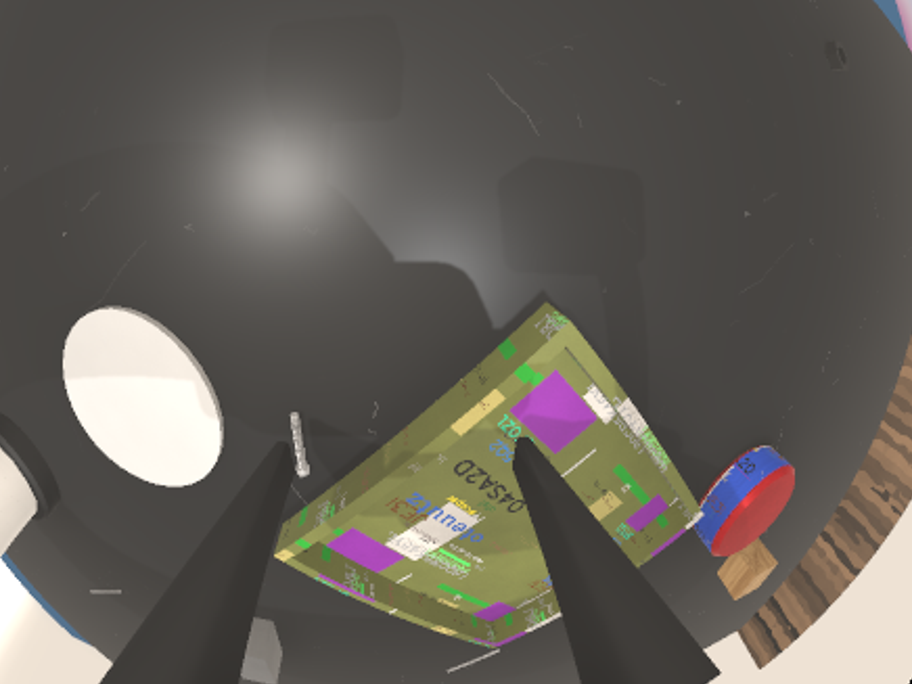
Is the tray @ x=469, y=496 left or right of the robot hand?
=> right
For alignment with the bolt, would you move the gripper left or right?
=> left
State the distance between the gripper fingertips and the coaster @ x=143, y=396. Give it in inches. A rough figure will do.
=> 5
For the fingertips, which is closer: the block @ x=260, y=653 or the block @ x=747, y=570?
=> block @ x=260, y=653
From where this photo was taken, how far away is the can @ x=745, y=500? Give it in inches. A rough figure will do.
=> 6
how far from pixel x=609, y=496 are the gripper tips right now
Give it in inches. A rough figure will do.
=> 5
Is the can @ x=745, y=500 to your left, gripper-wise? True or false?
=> False.
